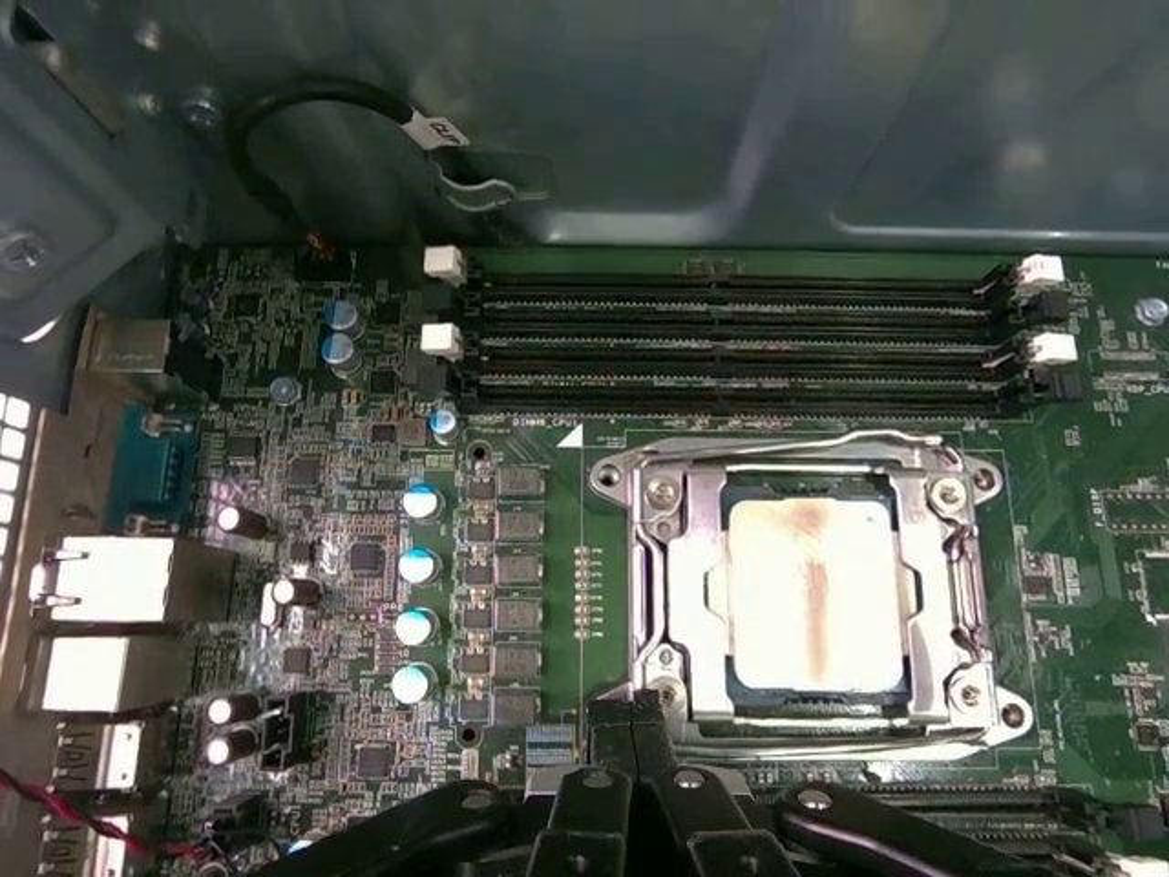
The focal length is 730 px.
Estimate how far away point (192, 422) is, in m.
0.179
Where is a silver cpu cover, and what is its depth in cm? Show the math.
Position in the image: (810, 602)
Edges: (630, 606), (984, 592)
Apparent span = sqrt((984 - 630)^2 + (606 - 592)^2) = 354 px
Real span: about 8.3 cm
Depth = focal length * real span / apparent span = 730 * 8.3 / 354 = 17.1 cm
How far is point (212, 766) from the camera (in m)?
0.161
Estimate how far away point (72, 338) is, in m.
0.152
